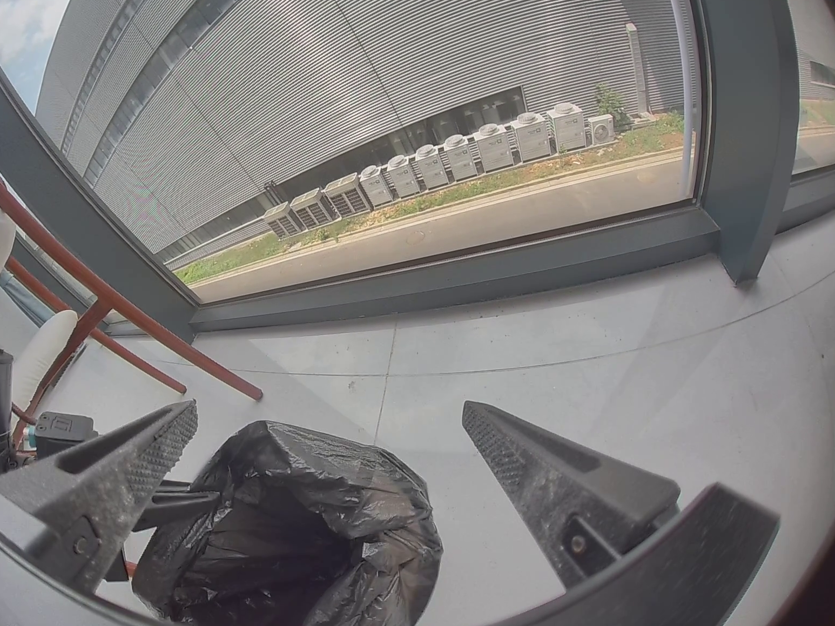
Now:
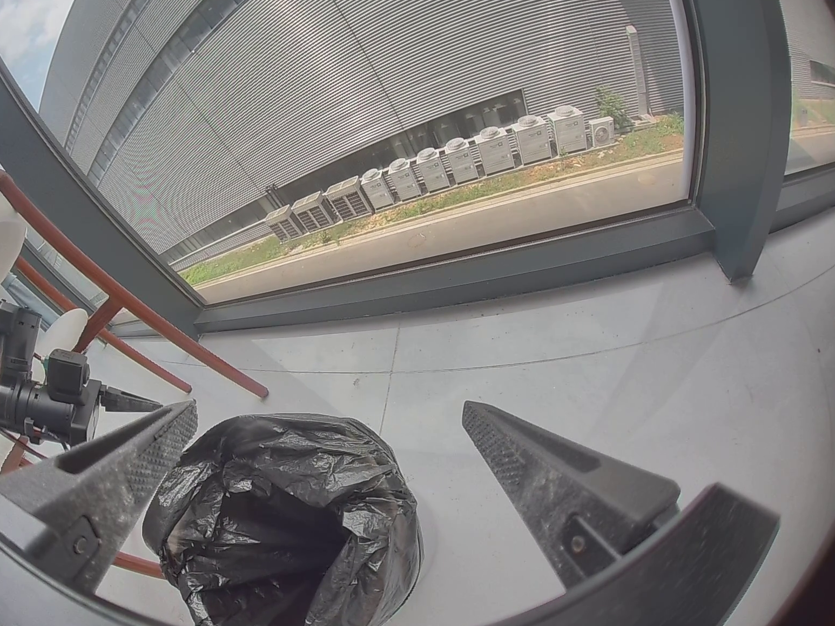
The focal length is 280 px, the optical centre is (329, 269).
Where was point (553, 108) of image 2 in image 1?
[552, 106]
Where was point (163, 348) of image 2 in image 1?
[158, 349]
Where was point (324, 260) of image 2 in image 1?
[322, 257]
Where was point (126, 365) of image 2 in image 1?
[121, 365]
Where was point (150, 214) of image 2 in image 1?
[147, 212]
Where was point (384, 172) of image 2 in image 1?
[382, 169]
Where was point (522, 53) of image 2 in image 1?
[521, 49]
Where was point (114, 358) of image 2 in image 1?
[109, 358]
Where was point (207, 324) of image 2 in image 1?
[203, 323]
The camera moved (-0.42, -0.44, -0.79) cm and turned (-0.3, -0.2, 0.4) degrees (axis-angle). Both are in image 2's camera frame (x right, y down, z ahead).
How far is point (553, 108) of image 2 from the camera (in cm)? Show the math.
Same point in image 1: (552, 106)
Lens distortion: too large to triangulate
Depth ≈ 30.5 cm
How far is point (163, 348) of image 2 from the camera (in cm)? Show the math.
Same point in image 1: (158, 349)
Lens distortion: too large to triangulate
Depth ≈ 110.9 cm
